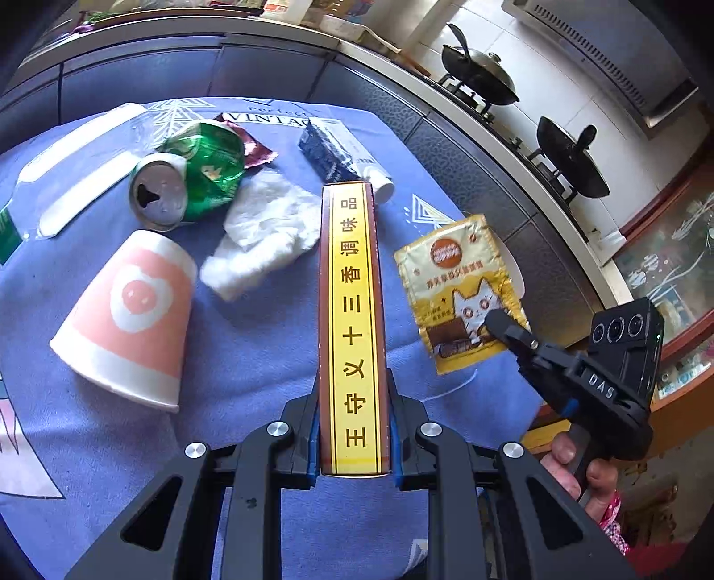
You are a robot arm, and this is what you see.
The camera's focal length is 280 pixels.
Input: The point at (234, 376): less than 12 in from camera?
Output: yep
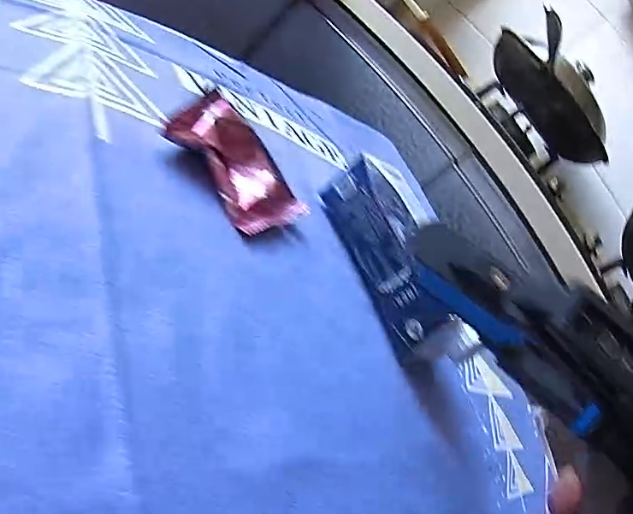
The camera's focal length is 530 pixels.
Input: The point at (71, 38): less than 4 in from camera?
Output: nope
